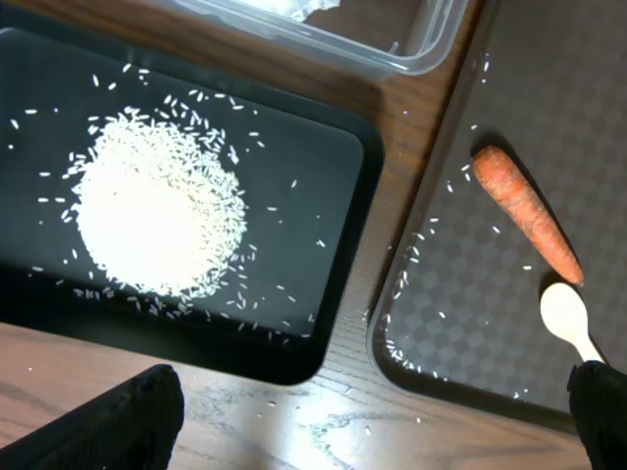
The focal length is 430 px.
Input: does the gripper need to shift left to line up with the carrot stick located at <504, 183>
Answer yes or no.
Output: No.
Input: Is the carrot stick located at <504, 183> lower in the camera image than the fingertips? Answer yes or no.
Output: No.
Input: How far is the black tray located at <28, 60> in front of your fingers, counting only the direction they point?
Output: Approximately 221 mm.
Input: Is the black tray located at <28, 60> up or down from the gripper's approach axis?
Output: Up.
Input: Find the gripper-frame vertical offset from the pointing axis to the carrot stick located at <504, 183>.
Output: Down 24 mm.
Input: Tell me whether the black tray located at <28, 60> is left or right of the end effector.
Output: Left.
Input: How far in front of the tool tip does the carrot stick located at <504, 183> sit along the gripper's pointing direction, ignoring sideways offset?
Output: Approximately 208 mm.
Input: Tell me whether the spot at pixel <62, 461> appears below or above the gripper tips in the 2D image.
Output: Below.
